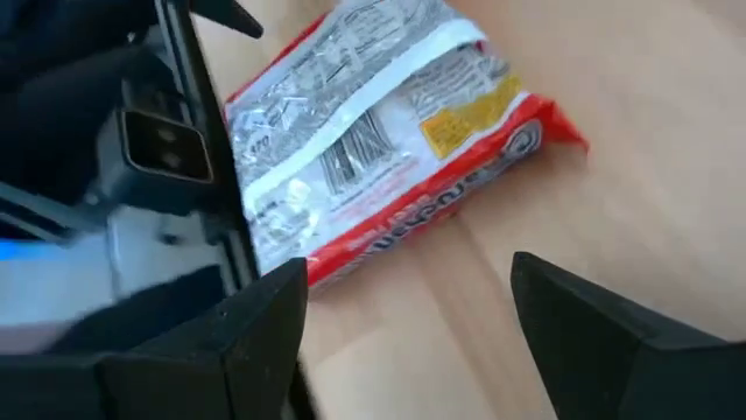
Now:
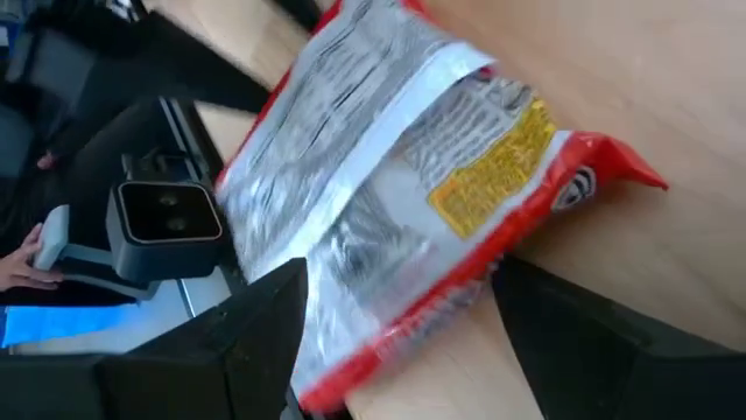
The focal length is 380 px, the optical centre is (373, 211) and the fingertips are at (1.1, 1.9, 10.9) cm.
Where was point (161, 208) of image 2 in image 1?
[159, 141]
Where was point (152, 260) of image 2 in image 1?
[141, 187]
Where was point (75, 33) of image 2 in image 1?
out of view
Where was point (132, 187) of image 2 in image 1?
[134, 115]
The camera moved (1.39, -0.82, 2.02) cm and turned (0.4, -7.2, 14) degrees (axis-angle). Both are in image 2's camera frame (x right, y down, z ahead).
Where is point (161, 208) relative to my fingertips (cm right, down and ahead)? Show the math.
Match in image 1: (159, 141)
Lens distortion: small
Without the rotation = (159, 141) rotated by (-0.4, 7.2, -14) degrees = (208, 193)
Parallax in x = 208 − 161 = 47 px
Pixels from centre = 208 − 373 = -165 px
Depth = (focal length × move right − pixels from centre × move ahead) ÷ parallax = (380 × 1.39 − (-165) × 2.02) ÷ 47 = (528.2 − (-333.3)) ÷ 47 = 861.5 ÷ 47 = 18.3 cm
Right of the camera = (x − centre x) × depth ÷ focal length = (161 − 373) × 18.3 ÷ 380 = -10.2 cm
Down from the camera = (y − centre y) × depth ÷ focal length = (208 − 211) × 18.3 ÷ 380 = -0.1 cm
From the fingertips = (right, down, depth) − fingertips = (-10.2, -0.1, 18.3) − (1.1, 1.9, 10.9) = (-11.3, -2.0, 7.4) cm
Between the fingers? no
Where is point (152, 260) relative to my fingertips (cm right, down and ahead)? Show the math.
Match in image 1: (141, 187)
Lens distortion: small
Without the rotation = (141, 187) rotated by (-0.4, 7.2, -14) degrees = (203, 239)
Parallax in x = 203 − 152 = 51 px
Pixels from centre = 203 − 373 = -170 px
Depth = (focal length × move right − pixels from centre × move ahead) ÷ parallax = (380 × 1.39 − (-170) × 2.02) ÷ 51 = (528.2 − (-343.4)) ÷ 51 = 871.6 ÷ 51 = 17.1 cm
Right of the camera = (x − centre x) × depth ÷ focal length = (152 − 373) × 17.1 ÷ 380 = -9.9 cm
Down from the camera = (y − centre y) × depth ÷ focal length = (260 − 211) × 17.1 ÷ 380 = 2.2 cm
From the fingertips = (right, down, depth) − fingertips = (-9.9, 2.2, 17.1) − (1.1, 1.9, 10.9) = (-11.0, 0.3, 6.2) cm
Between the fingers? no
